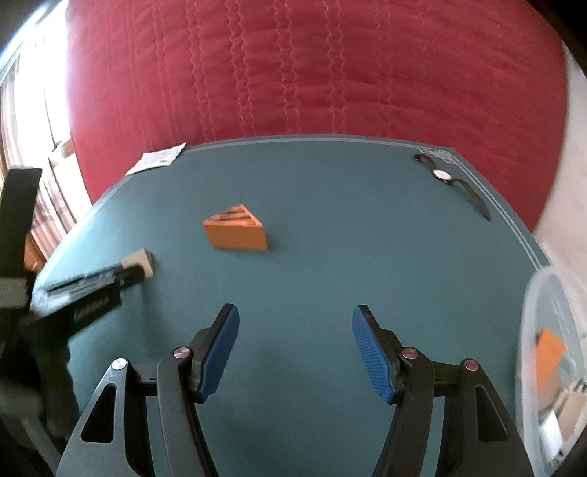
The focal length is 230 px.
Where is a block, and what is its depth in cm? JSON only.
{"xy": [235, 227], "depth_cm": 18.8}
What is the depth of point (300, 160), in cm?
33.9
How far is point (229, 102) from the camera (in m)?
0.412
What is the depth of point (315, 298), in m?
0.164
